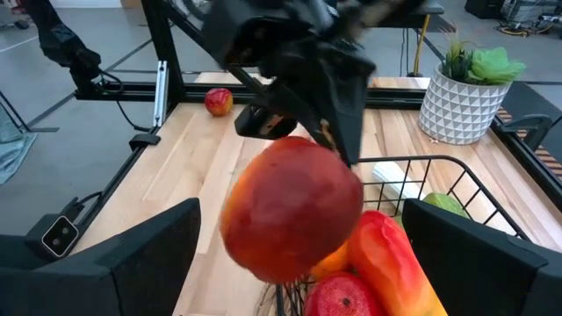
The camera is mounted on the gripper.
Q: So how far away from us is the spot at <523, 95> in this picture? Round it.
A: 261 cm.
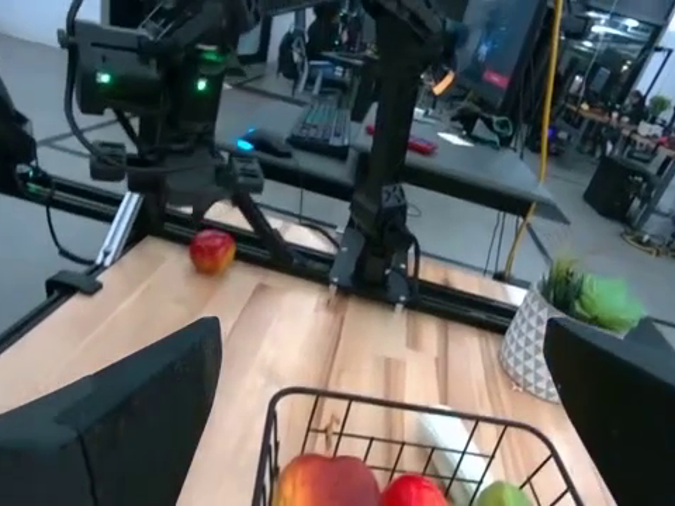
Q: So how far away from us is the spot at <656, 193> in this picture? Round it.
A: 454 cm.
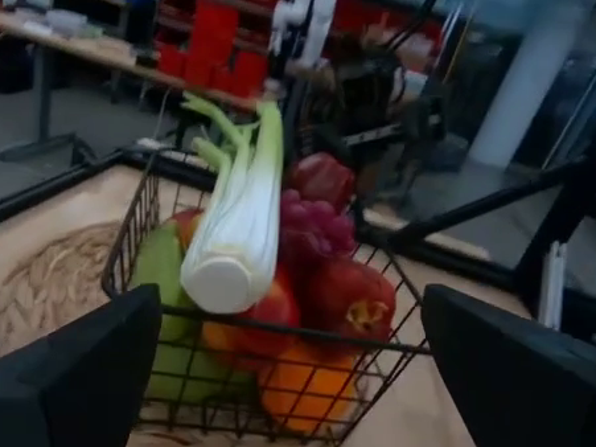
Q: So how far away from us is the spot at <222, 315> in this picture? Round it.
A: 24 cm.
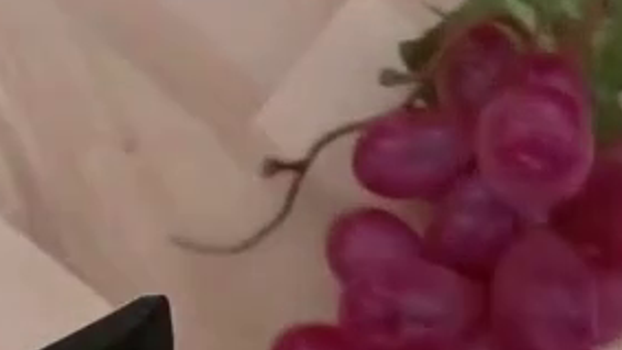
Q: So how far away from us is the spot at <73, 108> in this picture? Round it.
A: 16 cm.
